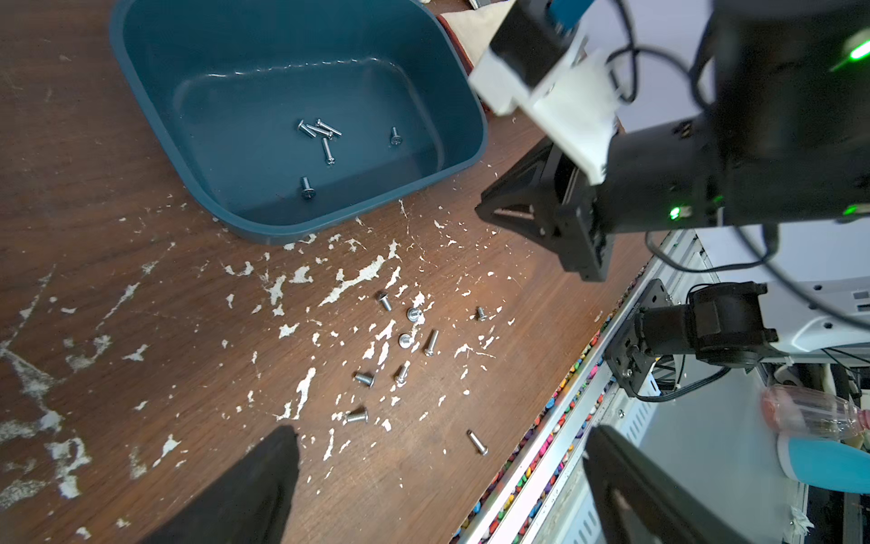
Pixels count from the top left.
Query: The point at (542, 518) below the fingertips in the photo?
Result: Yes.
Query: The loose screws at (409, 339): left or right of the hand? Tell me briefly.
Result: Left, judging by the image.
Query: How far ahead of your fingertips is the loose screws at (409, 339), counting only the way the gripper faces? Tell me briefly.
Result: Approx. 155 mm.
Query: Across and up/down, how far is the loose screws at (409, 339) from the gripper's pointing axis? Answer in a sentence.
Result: Move 25 mm to the left and 89 mm down.
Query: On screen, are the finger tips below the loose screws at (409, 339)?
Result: Yes.
